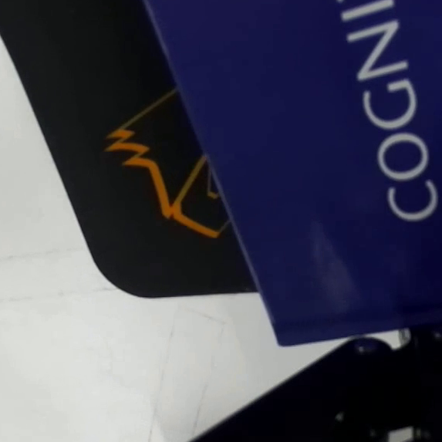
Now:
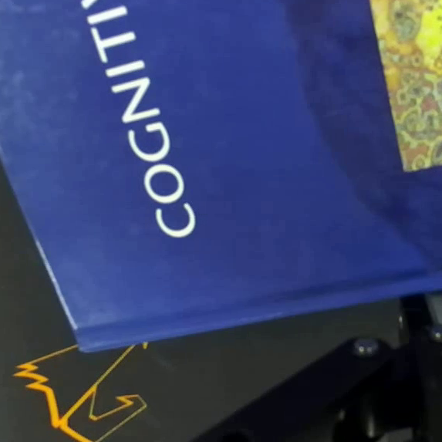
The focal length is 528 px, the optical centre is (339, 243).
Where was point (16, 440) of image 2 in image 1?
[122, 247]
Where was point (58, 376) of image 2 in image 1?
[160, 141]
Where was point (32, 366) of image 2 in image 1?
[127, 132]
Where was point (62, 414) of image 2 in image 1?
[173, 197]
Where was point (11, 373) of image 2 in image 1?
[103, 148]
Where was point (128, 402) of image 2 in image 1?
hidden
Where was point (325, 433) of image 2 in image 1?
on the gripper
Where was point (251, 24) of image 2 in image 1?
out of view
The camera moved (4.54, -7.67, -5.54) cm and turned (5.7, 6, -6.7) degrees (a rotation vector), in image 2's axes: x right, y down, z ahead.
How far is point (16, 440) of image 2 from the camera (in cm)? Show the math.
Match in image 1: (122, 247)
Lens distortion: small
Without the rotation = (122, 247) rotated by (-5.7, -6, 6.7) degrees = (51, 271)
Disparity in y = 271 - 440 = -169 px
Pixels from centre = 271 - 243 = 28 px
Depth = (focal length * move down - pixels from centre * move ahead) / disparity = (528 * (-7.67) - 28 * (-5.54)) / (-169) = (-4049.76 - (-155.12)) / (-169) = -3894.64 / (-169) = 23.0 cm
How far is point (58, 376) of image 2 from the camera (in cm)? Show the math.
Match in image 1: (160, 141)
Lens distortion: small
Without the rotation = (160, 141) rotated by (-5.7, -6, 6.7) degrees = (110, 168)
Disparity in y = 168 - 376 = -208 px
Pixels from centre = 168 - 243 = -75 px
Depth = (focal length * move down - pixels from centre * move ahead) / disparity = (528 * (-7.67) - (-75) * (-5.54)) / (-208) = (-4049.76 - 415.5) / (-208) = -4465.26 / (-208) = 21.5 cm
